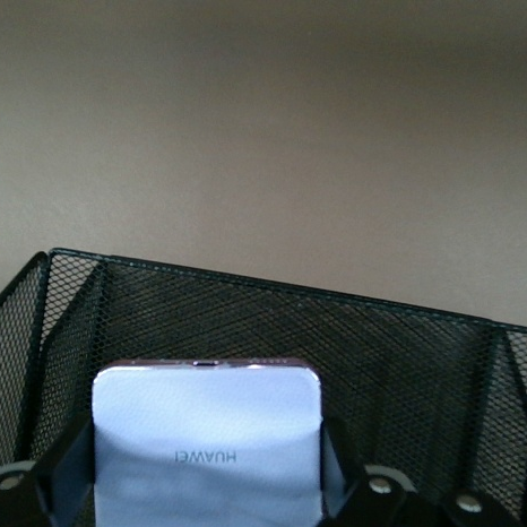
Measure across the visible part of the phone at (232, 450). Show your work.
Real size ≈ 7.1 cm
Opposite edges: (95, 452), (319, 450)
Apparent size = √((319 − 95)² + (452 − 450)²) = 224 px
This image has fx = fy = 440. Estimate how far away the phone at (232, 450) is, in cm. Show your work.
Distance from the camera = focal length × real size / apparent size = 440 × 7.1 / 224 = 13.9 cm
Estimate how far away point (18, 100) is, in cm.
28.4
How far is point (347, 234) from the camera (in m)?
0.27
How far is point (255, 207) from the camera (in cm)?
27.2
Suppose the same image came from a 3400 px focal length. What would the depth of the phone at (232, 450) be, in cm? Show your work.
Distance from the camera = focal length × real size / apparent size = 3400 × 7.1 / 224 = 107.8 cm
